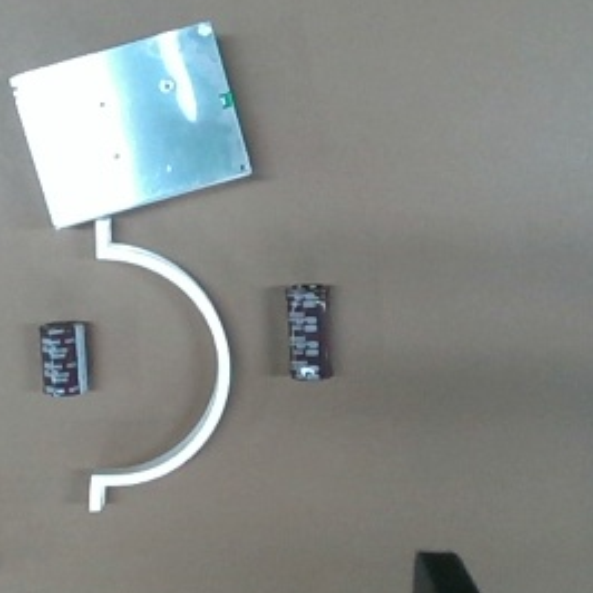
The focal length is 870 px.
how wide the silver metal plate is? Roughly is fine. Tell me briefly.
About 13 cm.
For the log: distance between the silver metal plate at [132, 123] and the white curved bracket at [119, 253]? Roughly is fine. Tell me briefly.
Straight line: 8 cm.
please estimate depth for the silver metal plate
Roughly is fine. Tell me briefly.
54 cm.
How far does the camera sit from the white curved bracket? Roughly is fine. Tell me briefly.
It's roughly 56 cm from the lens.
